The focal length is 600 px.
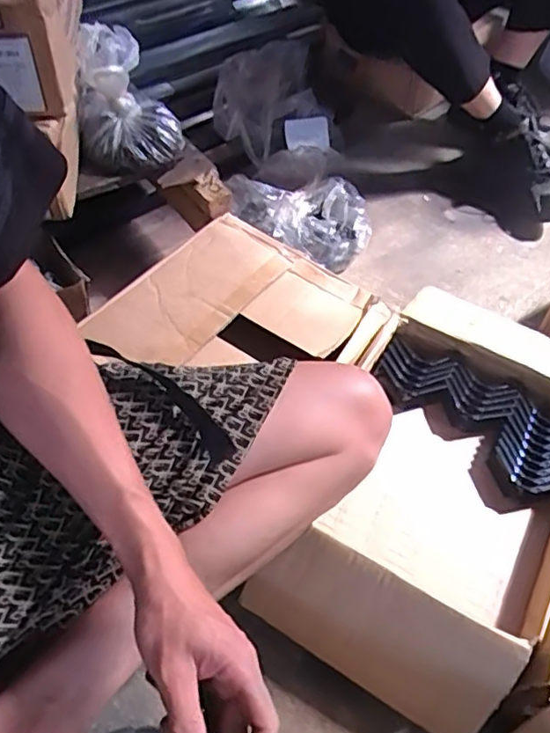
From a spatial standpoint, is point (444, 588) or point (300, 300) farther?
point (300, 300)

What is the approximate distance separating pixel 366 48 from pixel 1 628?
1180 millimetres

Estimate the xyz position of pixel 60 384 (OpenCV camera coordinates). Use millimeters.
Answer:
(-150, 12, 421)

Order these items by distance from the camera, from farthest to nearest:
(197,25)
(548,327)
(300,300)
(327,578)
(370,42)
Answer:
(197,25) > (370,42) > (548,327) > (300,300) > (327,578)

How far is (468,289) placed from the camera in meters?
1.00

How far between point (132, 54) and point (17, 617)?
684 millimetres

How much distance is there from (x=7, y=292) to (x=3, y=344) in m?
0.04

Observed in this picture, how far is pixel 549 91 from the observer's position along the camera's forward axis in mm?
1316

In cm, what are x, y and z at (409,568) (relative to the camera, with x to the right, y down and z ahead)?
(14.2, 21.3, 62.7)

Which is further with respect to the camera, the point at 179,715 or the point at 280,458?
the point at 280,458

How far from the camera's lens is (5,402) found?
42.8cm

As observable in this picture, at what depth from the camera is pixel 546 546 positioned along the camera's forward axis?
2.127 ft

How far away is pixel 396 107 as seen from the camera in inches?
49.81

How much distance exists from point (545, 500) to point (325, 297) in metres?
0.37

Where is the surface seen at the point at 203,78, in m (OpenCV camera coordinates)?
(-0.133, -0.537, 1.134)

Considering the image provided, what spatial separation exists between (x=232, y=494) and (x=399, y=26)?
90.8cm

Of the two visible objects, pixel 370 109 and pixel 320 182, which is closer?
pixel 320 182

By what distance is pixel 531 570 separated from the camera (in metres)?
0.63

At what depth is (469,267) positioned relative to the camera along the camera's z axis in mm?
1025

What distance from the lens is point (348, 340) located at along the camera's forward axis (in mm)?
771

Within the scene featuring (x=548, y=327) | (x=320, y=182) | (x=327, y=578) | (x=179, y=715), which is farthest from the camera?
(x=320, y=182)

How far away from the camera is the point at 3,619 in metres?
0.44

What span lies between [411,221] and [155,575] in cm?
85.1
